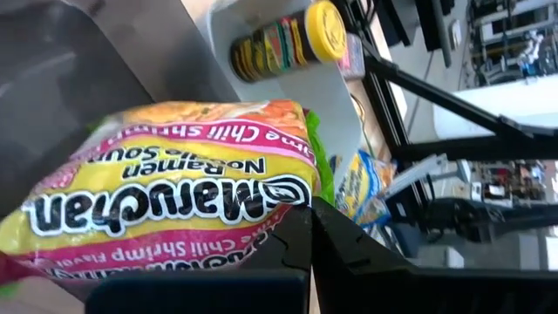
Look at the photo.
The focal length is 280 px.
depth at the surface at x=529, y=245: 142.3 cm
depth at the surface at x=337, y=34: 23.9 cm
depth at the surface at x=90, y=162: 11.1 cm
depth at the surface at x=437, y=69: 396.6 cm
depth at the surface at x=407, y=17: 155.8 cm
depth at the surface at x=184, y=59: 25.0 cm
